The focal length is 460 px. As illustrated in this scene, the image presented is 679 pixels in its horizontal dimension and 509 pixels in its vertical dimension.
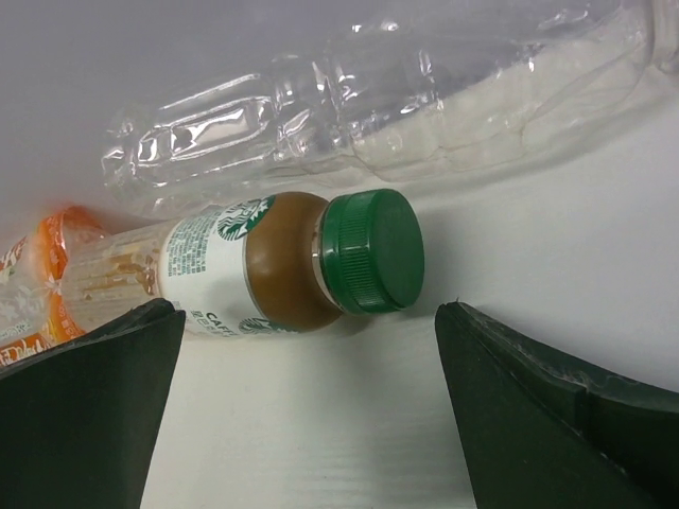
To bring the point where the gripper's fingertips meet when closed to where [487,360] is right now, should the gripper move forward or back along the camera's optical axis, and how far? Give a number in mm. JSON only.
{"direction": "back", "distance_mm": 39}

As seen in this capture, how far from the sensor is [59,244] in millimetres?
239

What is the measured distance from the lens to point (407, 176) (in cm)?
18.3

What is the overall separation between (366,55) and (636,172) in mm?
96

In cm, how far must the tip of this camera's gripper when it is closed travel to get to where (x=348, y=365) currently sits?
3.8

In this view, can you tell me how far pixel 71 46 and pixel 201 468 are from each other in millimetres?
176

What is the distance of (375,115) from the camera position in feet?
0.578

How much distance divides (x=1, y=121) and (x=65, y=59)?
0.168 feet

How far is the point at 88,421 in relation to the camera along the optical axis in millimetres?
88

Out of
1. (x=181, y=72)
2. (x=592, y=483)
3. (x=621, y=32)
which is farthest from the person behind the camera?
(x=181, y=72)

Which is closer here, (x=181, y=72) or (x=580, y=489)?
(x=580, y=489)

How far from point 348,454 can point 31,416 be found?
0.117 meters

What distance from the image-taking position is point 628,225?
0.139m

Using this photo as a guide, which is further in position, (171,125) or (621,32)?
(171,125)

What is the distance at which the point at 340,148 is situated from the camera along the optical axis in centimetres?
18.4

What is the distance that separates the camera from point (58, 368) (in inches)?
3.33

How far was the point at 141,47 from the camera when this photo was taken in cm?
16.0

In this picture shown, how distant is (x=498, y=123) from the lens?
163 millimetres

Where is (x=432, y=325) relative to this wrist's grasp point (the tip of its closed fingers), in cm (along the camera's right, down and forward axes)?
(4.3, 0.7, 1.4)

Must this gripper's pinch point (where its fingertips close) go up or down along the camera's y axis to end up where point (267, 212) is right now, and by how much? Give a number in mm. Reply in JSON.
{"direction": "up", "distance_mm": 32}

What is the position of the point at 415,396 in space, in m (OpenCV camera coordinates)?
(0.026, 0.048, 0.158)

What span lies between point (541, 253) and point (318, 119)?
95 mm

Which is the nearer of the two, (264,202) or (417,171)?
(264,202)

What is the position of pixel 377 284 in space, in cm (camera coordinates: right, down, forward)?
(1.1, 0.9, 14.0)

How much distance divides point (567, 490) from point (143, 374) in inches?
3.80

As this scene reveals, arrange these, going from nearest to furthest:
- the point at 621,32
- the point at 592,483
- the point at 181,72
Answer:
1. the point at 592,483
2. the point at 621,32
3. the point at 181,72

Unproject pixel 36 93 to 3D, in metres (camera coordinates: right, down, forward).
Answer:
(-0.120, -0.064, 0.174)
